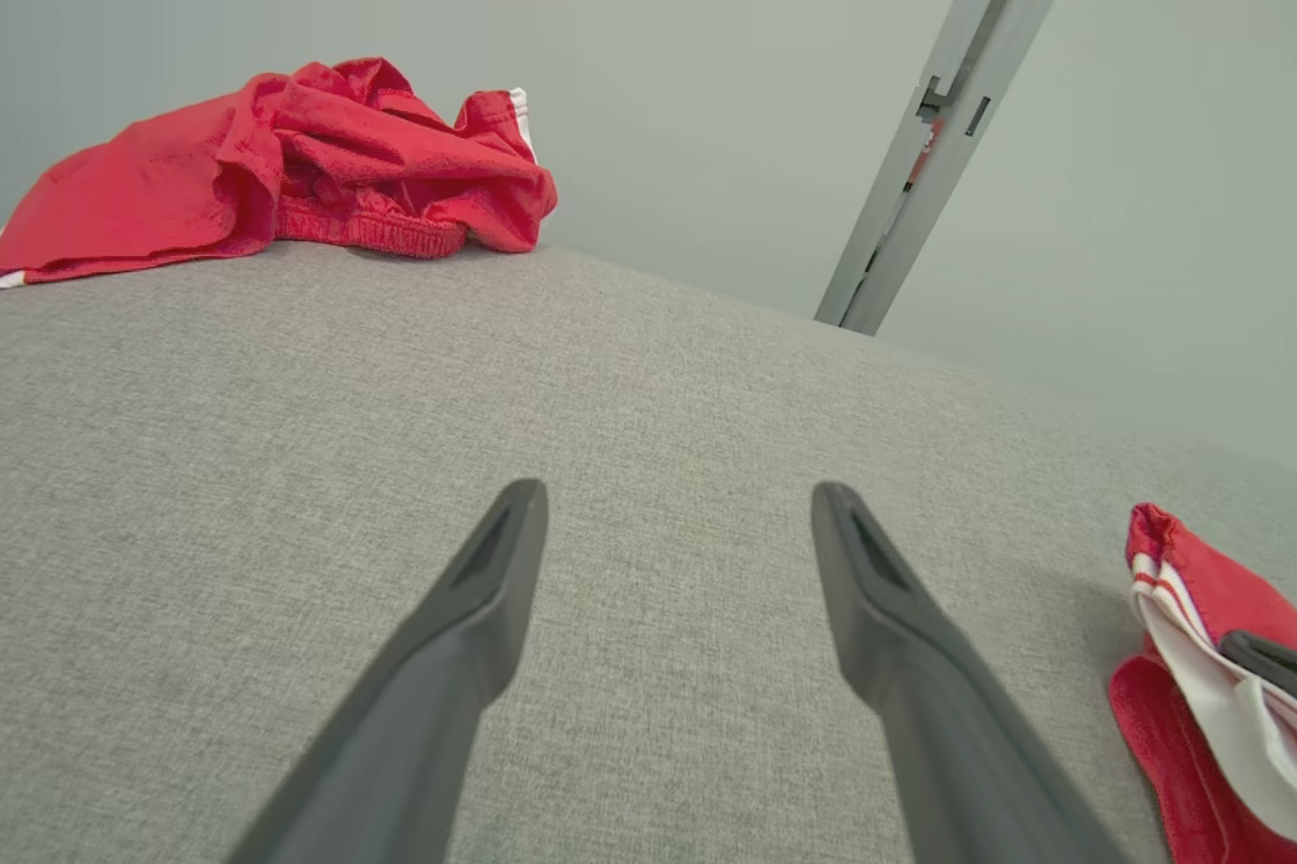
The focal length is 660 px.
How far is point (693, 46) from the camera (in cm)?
58.0
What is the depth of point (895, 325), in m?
0.738
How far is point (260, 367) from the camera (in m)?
0.252
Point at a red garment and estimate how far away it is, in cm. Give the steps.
Location: (313, 157)
Endpoints: (242, 89), (254, 251)
Apparent span = √((254 - 242)² + (251 - 89)²) = 162 px
Physical span ≈ 7.8 cm
Depth = focal length · physical span / apparent span = 660 · 7.8 / 162 = 31.8 cm
